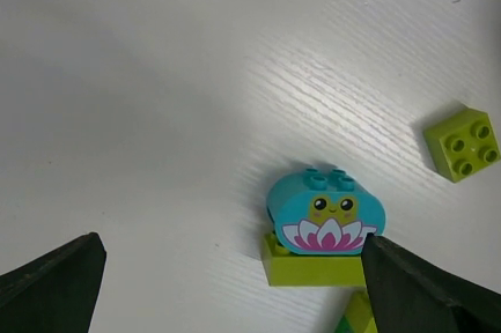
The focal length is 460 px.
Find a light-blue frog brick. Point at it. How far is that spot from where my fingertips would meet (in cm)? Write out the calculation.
Where the fingertips would meet: pixel (231, 244), depth ≈ 14.9 cm
Light-blue frog brick: pixel (323, 213), depth ≈ 24.9 cm
Forward = object depth − fingertip depth = 24.9 − 14.9 = 10.0 cm
Right of the fingertips ≈ 4.6 cm
Down from the fingertips ≈ -0.5 cm
Total distance = √(forward² + right² + down²) = √(10.0² + 4.6² + (-0.5)²) = 11.0 cm
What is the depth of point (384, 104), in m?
0.265
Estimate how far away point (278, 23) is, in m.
0.243
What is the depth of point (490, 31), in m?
0.258
